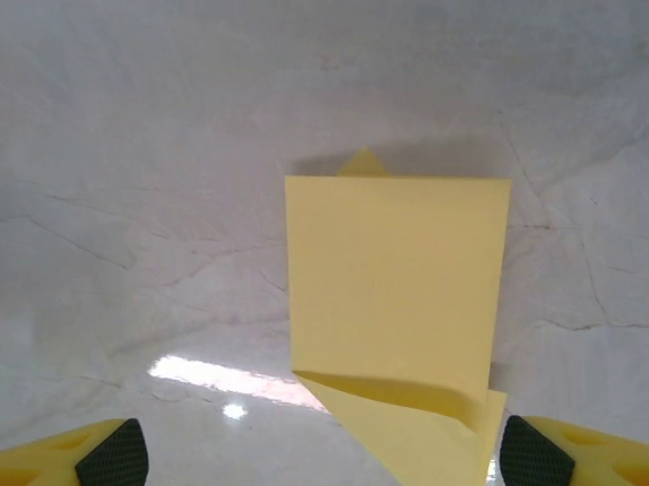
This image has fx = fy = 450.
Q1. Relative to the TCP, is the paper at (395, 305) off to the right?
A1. yes

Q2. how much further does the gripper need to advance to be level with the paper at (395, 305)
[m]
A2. 0.114 meters

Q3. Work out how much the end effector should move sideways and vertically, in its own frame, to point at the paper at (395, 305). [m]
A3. right 0.035 meters, down 0.034 meters

